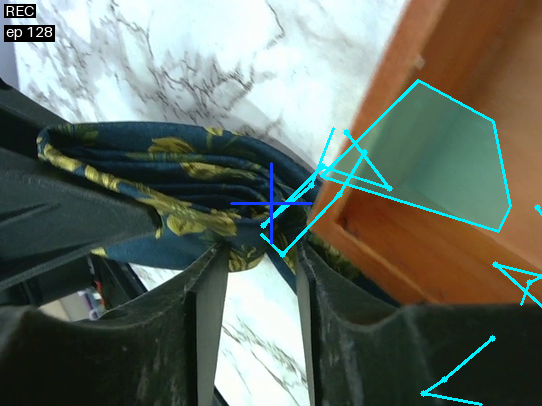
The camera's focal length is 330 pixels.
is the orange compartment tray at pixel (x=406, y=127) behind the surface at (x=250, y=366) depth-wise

No.

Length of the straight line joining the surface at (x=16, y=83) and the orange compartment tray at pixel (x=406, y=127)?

approx 0.580 m

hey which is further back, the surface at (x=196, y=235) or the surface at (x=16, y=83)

The surface at (x=16, y=83) is the farther one.

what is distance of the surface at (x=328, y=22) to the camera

Approximately 0.121 m.

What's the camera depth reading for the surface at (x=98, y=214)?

Looks like 0.126 m.

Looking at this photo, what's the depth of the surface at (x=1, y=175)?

Close to 0.110 m.

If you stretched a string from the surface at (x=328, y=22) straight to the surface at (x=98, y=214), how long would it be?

Looks like 0.113 m.

